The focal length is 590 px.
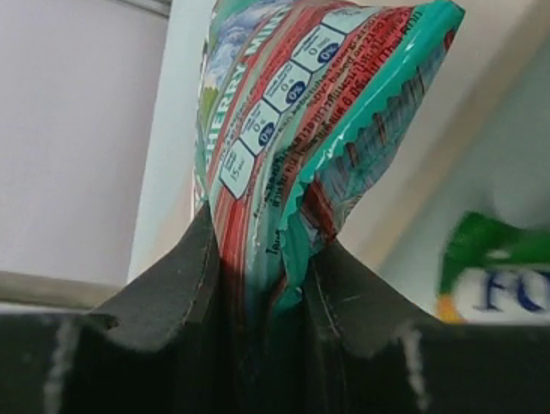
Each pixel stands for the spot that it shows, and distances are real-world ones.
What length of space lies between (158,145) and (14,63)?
0.216 meters

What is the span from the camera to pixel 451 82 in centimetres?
22.9

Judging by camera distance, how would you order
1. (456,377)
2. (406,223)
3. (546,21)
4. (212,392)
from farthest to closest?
(406,223)
(546,21)
(212,392)
(456,377)

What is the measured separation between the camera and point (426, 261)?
309 millimetres

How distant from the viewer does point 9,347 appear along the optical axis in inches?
1.35

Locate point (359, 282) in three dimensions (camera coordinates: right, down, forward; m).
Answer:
(0.013, 0.012, 0.095)

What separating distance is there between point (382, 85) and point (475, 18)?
5.83 inches

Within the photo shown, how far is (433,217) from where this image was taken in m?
0.310

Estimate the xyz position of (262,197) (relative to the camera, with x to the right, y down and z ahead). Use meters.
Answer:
(-0.002, -0.002, 0.100)

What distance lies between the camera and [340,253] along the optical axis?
0.108 metres

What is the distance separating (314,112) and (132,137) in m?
0.735

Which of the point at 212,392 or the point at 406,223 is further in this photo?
the point at 406,223

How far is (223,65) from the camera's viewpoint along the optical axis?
13.4 centimetres

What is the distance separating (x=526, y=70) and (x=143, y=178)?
1.835 ft

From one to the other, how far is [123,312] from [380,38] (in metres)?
0.062

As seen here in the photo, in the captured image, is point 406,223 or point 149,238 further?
point 149,238

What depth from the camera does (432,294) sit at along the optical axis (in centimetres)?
30.1

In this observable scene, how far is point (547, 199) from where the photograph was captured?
0.837 feet

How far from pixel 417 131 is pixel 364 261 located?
0.060 meters

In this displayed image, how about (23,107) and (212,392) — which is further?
(23,107)

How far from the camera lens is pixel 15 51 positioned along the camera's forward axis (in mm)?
733

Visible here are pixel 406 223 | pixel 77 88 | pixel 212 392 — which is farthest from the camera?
pixel 77 88

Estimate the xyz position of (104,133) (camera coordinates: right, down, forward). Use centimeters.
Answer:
(-23.0, -9.9, 78.3)
